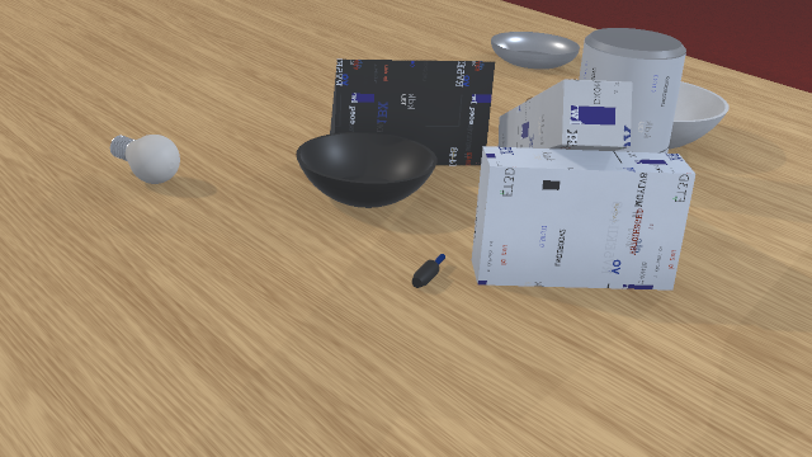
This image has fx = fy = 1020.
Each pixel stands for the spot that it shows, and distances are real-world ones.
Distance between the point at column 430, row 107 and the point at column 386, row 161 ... 2.2 in
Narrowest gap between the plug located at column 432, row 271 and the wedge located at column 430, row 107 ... 6.5 in
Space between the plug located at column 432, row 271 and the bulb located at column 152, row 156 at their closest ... 8.2 in
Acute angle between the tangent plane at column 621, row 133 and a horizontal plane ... 65 deg
